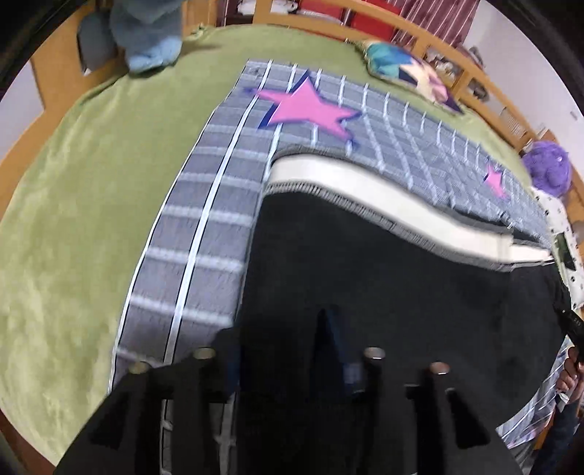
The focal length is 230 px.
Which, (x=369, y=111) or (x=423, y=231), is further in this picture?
(x=369, y=111)

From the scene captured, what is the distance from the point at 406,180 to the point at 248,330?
0.25 metres

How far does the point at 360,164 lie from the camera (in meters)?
0.16

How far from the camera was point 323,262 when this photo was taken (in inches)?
5.42

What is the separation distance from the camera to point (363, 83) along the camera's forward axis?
0.980 feet

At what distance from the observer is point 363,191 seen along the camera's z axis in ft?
0.52

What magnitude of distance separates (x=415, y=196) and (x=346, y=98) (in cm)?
25.1

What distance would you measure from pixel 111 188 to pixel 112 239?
62mm

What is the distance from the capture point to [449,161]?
30.5 cm

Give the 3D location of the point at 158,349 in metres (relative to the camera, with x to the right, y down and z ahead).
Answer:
(-0.083, 0.061, 0.117)

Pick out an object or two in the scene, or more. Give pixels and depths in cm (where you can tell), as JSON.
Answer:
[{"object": "blue plush toy", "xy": [153, 33]}, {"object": "black pants", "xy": [383, 278], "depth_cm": 14.7}, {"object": "grey checked blanket", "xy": [204, 234], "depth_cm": 16.0}, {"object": "green bed cover", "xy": [73, 204]}]

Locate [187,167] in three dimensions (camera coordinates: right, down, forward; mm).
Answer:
(-95, -82, 186)

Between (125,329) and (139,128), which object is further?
(139,128)

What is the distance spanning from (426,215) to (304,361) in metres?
0.15

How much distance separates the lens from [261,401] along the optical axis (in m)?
0.10

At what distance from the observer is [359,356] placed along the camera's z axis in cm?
7.6

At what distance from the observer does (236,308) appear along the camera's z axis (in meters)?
0.14

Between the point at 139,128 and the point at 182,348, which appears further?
the point at 139,128
